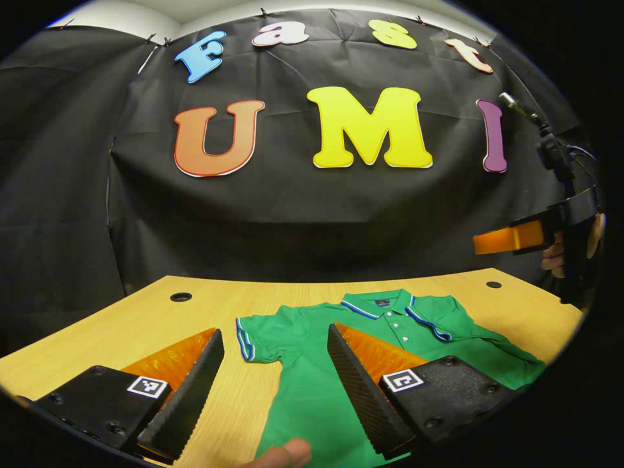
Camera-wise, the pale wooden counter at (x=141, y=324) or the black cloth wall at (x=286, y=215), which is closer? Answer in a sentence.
Pretty sure it's the pale wooden counter.
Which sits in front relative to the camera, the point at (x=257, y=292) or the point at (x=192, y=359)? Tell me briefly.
Closer: the point at (x=192, y=359)
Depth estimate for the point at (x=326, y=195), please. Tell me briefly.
56.2 cm.
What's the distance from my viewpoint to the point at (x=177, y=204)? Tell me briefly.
About 53.8 cm.
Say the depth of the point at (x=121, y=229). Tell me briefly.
About 50.1 cm from the camera.
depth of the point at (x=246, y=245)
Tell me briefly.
Looks like 58.1 cm.
